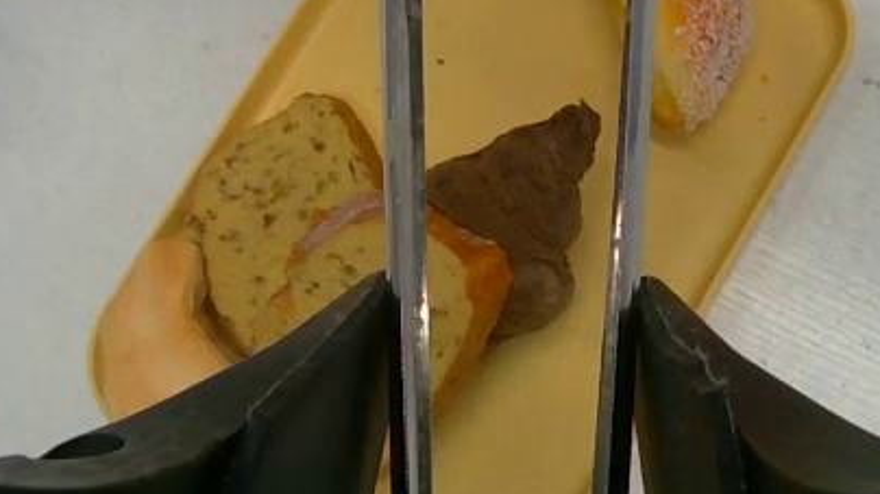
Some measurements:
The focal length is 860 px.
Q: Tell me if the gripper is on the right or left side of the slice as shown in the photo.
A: right
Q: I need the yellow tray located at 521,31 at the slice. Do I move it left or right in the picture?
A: left
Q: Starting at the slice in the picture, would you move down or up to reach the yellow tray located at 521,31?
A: up
